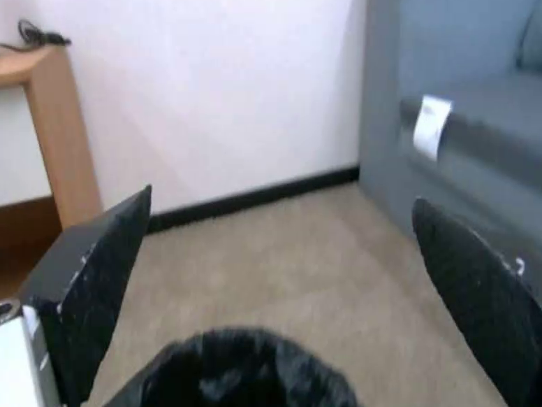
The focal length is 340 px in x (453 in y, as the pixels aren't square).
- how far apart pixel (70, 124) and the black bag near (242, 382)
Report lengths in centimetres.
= 61.9
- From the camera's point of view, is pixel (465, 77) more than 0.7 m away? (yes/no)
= yes
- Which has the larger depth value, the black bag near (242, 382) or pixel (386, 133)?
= pixel (386, 133)
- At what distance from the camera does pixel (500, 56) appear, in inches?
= 40.0
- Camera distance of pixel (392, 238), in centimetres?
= 99.2
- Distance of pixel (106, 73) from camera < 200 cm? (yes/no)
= yes
